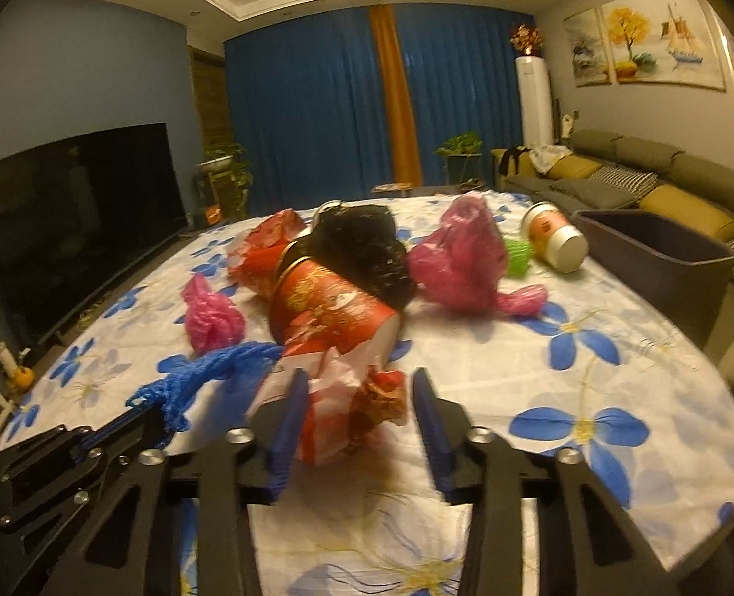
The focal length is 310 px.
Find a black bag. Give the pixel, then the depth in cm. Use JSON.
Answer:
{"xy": [361, 248], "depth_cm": 25.8}

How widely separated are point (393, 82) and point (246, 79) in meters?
1.65

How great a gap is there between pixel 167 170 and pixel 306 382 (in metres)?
2.21

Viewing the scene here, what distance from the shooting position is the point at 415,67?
2.56m

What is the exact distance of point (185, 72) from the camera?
72.22 inches

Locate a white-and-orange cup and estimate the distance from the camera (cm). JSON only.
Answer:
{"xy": [556, 236], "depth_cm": 30.9}

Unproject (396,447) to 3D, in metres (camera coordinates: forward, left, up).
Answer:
(0.166, -0.018, -0.088)

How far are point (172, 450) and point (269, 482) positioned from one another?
0.17m

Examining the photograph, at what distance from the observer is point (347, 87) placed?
271.3cm

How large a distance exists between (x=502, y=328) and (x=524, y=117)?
11.425 ft

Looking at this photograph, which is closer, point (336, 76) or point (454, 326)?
point (454, 326)

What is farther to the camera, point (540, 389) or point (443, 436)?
point (540, 389)

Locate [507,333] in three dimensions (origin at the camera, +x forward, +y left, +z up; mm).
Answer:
(242, -121, -30)

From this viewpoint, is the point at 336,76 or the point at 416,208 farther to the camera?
the point at 336,76

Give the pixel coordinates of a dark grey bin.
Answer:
[658,248]

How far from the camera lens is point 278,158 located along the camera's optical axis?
3107mm

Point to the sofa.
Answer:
(658, 179)

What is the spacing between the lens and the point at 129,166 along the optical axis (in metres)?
1.28

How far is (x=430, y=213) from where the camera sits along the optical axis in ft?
1.90

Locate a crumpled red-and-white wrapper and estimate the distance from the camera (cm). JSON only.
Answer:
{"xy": [346, 412], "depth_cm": 13.9}

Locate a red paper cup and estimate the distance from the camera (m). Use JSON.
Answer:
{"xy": [331, 308], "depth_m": 0.202}

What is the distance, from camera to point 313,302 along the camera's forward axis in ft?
0.68

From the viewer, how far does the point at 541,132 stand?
250.9 cm
